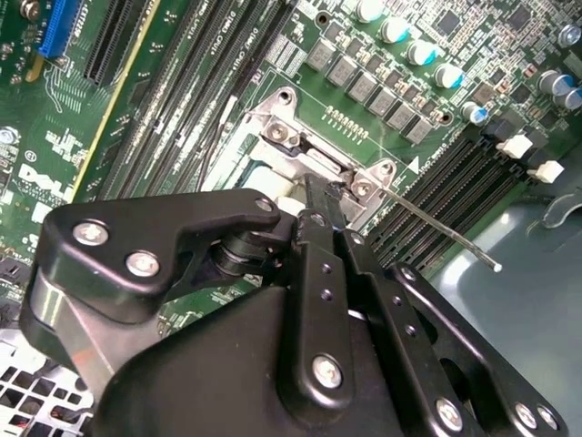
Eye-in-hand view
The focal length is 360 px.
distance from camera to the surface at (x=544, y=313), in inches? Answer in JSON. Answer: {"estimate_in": 5.5}
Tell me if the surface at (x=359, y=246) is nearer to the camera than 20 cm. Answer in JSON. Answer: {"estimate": true}
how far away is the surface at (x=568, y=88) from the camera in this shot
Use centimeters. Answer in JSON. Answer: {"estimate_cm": 14.0}
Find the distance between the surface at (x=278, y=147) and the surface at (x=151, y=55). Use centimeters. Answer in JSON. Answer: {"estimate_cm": 6.0}
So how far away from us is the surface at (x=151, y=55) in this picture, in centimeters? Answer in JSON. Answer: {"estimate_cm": 12.7}
